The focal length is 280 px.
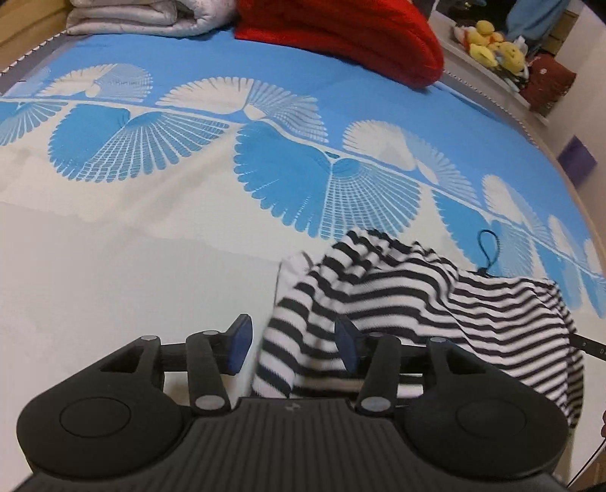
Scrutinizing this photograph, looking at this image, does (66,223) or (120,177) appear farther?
(120,177)

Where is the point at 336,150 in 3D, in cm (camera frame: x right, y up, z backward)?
(5.7, 14.3, -37.3)

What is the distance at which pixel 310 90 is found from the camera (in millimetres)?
455

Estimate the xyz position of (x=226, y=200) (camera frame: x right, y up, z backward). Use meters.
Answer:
(-0.071, 0.053, -0.279)

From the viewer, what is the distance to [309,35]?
0.546 meters

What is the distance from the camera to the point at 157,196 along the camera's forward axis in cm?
26.1

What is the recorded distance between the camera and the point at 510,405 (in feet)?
0.155

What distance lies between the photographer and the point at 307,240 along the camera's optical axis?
28.0 cm

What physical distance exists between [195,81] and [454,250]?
0.485 m

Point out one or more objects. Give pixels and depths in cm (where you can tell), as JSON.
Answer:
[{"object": "red blanket", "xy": [341, 34], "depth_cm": 53.4}, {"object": "black-and-white striped garment", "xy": [435, 302]}, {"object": "bedspread", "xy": [132, 273], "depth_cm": 21.6}]

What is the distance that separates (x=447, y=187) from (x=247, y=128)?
0.329 metres

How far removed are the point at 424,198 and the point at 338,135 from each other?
15.8 centimetres

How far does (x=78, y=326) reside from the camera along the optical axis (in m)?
0.179

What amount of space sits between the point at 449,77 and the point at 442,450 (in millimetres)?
1290

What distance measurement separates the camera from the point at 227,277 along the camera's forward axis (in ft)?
0.784

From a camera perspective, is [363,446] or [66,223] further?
[66,223]

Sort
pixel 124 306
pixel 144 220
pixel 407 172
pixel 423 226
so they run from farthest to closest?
pixel 407 172, pixel 423 226, pixel 144 220, pixel 124 306

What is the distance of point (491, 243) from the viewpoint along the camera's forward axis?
37.3cm
